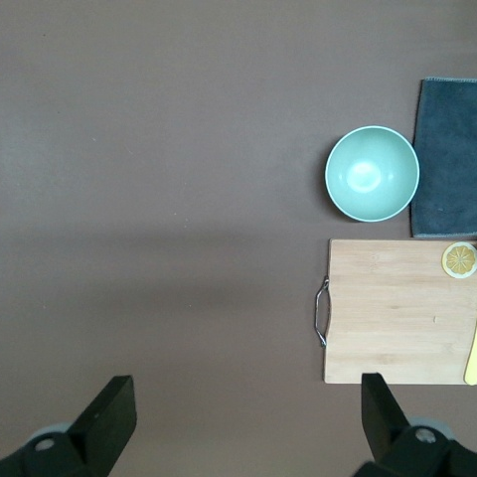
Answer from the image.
Input: Identify which is larger in the physical world, the mint green bowl at column 373, row 171 or the lemon slice.
Output: mint green bowl
Input: If the robot picked up the lemon slice, would it need to carry it left or right to reach the mint green bowl at column 373, row 171?
Output: left
Input: Up or down: where is the mint green bowl at column 373, row 171 in the image relative to the wooden cutting board at column 403, row 317?
Output: up
